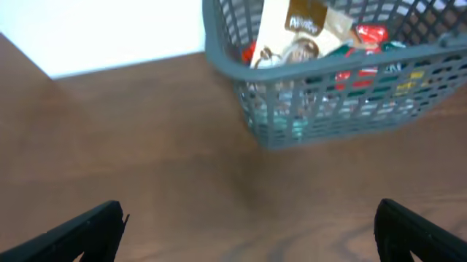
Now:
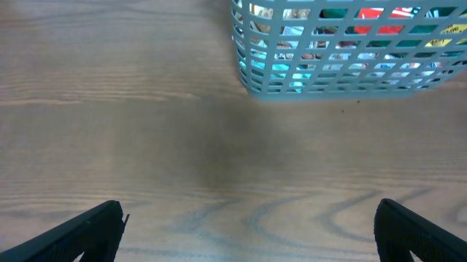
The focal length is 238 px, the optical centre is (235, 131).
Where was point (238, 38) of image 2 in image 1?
[244, 104]
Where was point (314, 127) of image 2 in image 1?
[320, 163]
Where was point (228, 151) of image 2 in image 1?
[247, 194]
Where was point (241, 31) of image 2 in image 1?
[244, 100]
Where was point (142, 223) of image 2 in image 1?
out of view
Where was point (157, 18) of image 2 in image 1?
[176, 86]
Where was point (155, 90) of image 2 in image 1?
[180, 147]
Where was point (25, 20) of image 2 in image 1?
[74, 102]
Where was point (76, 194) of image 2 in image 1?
[123, 245]
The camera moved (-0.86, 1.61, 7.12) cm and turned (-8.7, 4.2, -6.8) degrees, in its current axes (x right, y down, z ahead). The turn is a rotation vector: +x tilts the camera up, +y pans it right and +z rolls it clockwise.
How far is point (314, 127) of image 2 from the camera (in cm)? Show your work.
Same point in image 1: (320, 163)
Lens distortion: small
Without the rotation = (320, 163) rotated by (8.7, -4.2, 6.8) degrees = (298, 135)
Parallax in x = 298 - 314 = -16 px
Pixels from centre = 298 - 235 = 63 px
Depth = (focal length · move right - pixels from centre · move ahead) / parallax = (238 · (-0.86) - 63 · 7.12) / (-16) = (-204.68 - 448.56) / (-16) = -653.24 / (-16) = 40.8 cm
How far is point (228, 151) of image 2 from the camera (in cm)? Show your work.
Same point in image 1: (247, 194)
Lens distortion: small
Without the rotation = (247, 194) rotated by (8.7, -4.2, 6.8) degrees = (224, 157)
Parallax in y = 157 - 151 = 6 px, too small to triangulate
Estimated depth ≈ 39.4 cm
